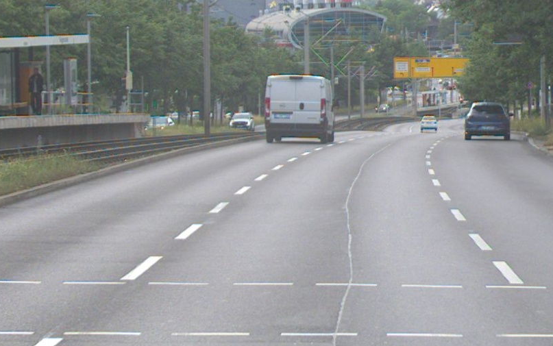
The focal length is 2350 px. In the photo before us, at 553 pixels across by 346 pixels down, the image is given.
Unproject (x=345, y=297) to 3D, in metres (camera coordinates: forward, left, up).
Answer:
(18.20, -0.54, -0.95)

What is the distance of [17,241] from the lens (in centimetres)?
2450

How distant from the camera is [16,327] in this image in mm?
15898

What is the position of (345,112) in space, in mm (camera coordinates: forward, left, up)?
(76422, -2232, 1983)

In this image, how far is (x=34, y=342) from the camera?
1485cm

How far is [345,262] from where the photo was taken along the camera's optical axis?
2192 cm

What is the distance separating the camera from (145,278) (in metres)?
20.0

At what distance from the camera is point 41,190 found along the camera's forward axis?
34.7 meters

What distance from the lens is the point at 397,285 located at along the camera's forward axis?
63.3 feet

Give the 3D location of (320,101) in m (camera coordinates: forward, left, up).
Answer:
(76.37, -1.43, 2.32)

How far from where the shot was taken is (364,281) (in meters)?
19.7

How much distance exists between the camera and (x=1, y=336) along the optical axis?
15327mm
